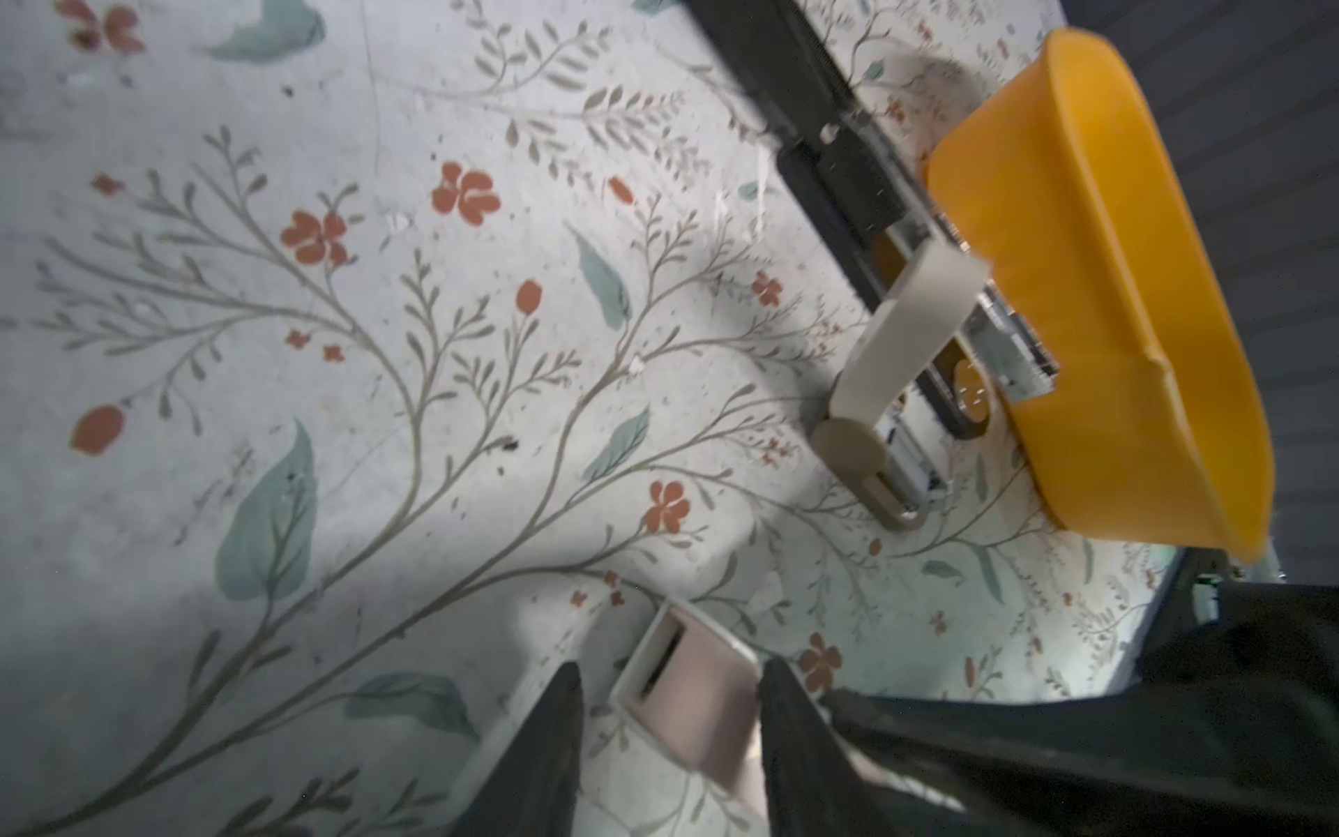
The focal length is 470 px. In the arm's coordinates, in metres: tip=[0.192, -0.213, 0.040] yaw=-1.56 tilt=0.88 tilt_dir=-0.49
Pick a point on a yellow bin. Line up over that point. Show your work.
Yellow bin: pixel (1053, 178)
Spot straight below the gripper: (606, 663)
Error right in the picture ≈ 0.172 m
Error up in the picture ≈ 0.166 m
Picture right, in the arm's axes = (cos(yaw), sin(yaw)) = (cos(-1.56), sin(-1.56)) = (0.011, -1.000)
Picture up, in the arm's axes = (-sin(yaw), cos(yaw)) = (1.000, 0.011)
Move = error right × picture right + error up × picture up = 0.172 × (0.011, -1.000) + 0.166 × (1.000, 0.011) = (0.168, -0.170) m
Target = tip + move = (0.192, -0.213) + (0.168, -0.170) = (0.360, -0.383) m
Distance to move = √(0.168² + (-0.170)²) = 0.239 m
Already lined up (within 0.02 m)? 0.239 ≥ 0.02, so no
